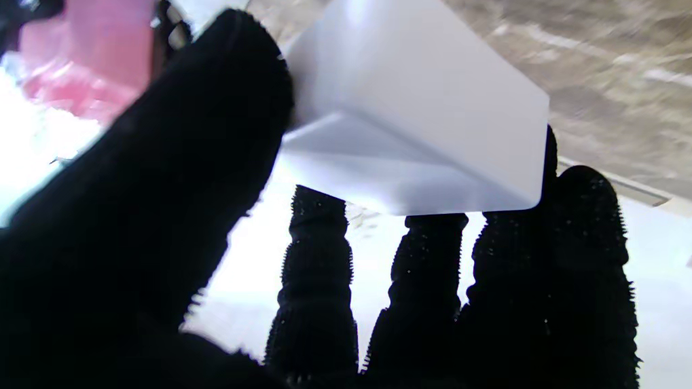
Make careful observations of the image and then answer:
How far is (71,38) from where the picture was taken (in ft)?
0.675

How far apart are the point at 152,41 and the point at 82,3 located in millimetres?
40

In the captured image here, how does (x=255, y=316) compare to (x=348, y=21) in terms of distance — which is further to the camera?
(x=255, y=316)

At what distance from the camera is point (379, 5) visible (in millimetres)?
72

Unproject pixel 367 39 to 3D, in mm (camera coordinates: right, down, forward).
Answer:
(4, -30, 71)

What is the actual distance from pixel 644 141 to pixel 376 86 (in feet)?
1.214

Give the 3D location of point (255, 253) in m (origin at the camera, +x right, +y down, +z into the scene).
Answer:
(-0.202, 0.134, 0.865)

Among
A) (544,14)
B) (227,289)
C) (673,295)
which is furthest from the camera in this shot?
(227,289)

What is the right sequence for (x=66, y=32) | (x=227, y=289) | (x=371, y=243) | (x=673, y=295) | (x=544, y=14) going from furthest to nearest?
(x=227, y=289) → (x=371, y=243) → (x=673, y=295) → (x=544, y=14) → (x=66, y=32)

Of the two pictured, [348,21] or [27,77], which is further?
[27,77]

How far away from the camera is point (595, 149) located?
0.391 metres

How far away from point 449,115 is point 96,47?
0.709ft

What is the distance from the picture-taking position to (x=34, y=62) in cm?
20.8

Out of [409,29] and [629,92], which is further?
[629,92]

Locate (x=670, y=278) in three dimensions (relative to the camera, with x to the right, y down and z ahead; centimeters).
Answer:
(44.0, 11.5, 45.8)

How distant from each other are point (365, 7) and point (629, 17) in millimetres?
218

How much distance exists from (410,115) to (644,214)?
1.938 feet

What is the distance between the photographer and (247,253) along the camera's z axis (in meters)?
0.875

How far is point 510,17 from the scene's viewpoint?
0.856 ft

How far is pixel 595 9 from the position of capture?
8.23 inches

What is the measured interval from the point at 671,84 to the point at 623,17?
7.2 centimetres

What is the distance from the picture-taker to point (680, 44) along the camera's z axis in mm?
199

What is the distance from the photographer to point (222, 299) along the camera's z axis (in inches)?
34.36
